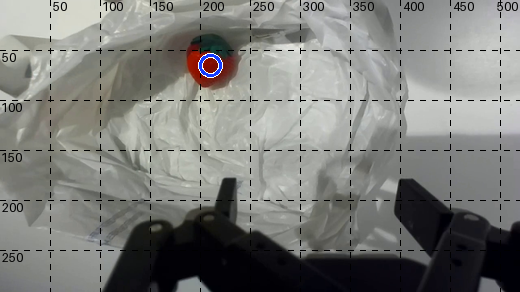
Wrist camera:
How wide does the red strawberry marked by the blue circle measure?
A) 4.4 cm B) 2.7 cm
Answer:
A
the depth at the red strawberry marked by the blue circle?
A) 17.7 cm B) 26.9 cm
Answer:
B
